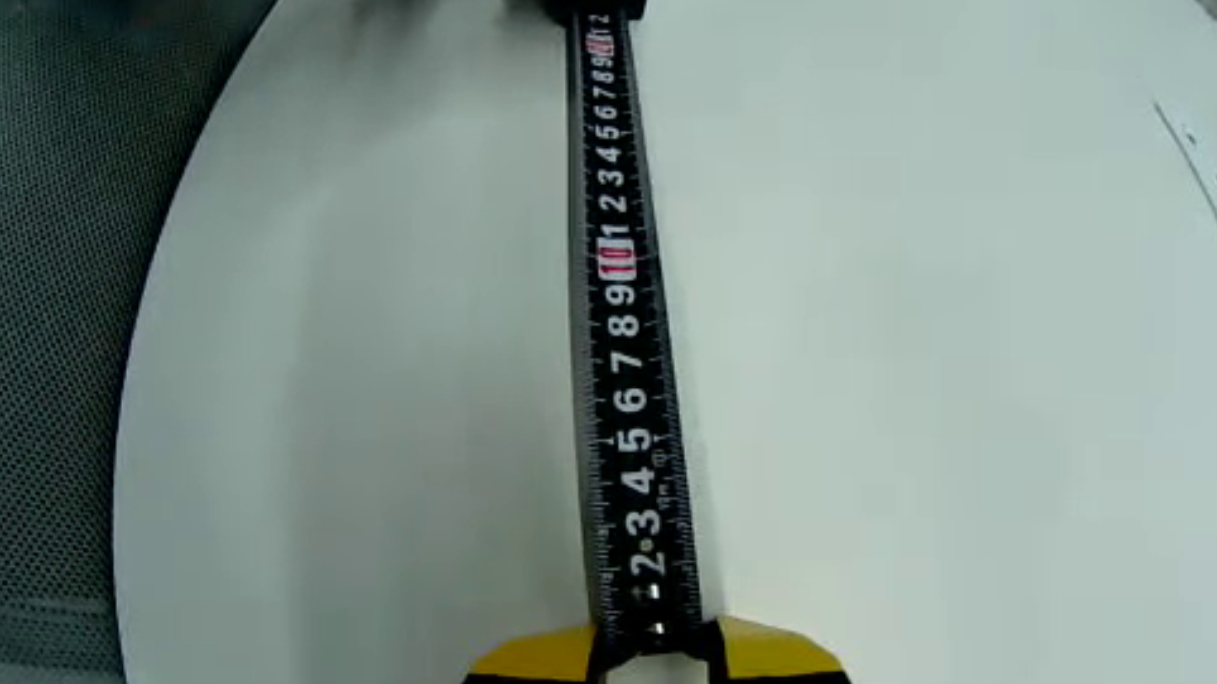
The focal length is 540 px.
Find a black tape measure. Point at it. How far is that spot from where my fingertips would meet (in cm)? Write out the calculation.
Where the fingertips would meet: at (652, 616), depth ≈ 12.5 cm
Black tape measure: at (627, 407), depth ≈ 12.4 cm
Forward = object depth - fingertip depth = 12.4 - 12.5 = -0.1 cm
Right of the fingertips ≈ -0.6 cm
Down from the fingertips ≈ -5.3 cm
Total distance = √(forward² + right² + down²) = √((-0.1)² + (-0.6)² + (-5.3)²) = 5.3 cm
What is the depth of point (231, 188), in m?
0.176
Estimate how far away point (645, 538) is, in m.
0.115
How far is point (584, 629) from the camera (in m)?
0.099
